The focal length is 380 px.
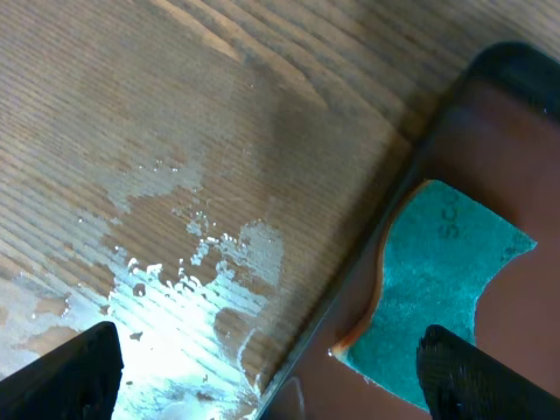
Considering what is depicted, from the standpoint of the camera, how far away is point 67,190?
232 millimetres

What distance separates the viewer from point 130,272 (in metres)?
0.235

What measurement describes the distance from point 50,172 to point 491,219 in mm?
261

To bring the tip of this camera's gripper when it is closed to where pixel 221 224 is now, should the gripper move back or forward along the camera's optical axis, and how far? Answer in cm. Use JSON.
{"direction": "forward", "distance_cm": 14.1}

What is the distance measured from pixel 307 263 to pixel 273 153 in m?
0.072

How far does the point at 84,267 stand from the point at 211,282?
0.080 metres

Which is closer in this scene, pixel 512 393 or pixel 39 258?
pixel 512 393

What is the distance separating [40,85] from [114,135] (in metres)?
0.056

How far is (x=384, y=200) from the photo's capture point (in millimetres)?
240

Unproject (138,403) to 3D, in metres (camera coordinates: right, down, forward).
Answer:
(-0.091, 0.124, 0.238)

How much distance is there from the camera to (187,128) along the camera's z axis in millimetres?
234

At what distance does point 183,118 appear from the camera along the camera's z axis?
9.18 inches

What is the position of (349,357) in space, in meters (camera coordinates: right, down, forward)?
(0.039, 0.083, 0.214)

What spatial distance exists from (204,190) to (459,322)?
0.167 metres

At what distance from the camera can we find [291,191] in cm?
23.7

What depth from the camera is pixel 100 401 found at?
8.6 centimetres

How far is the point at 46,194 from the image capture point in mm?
231

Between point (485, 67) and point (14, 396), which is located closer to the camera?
point (14, 396)

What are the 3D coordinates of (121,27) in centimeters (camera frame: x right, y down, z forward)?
(-9.8, -11.3, 23.0)

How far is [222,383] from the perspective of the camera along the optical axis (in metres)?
0.240

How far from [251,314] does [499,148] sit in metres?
0.188

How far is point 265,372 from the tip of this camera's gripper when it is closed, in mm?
161

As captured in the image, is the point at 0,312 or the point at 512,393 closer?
the point at 512,393

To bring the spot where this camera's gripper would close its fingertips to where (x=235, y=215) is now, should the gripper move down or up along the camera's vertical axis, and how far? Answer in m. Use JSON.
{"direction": "up", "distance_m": 0.031}

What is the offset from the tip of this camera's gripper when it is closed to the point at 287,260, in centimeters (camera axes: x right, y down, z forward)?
(0.8, -0.2, 14.3)
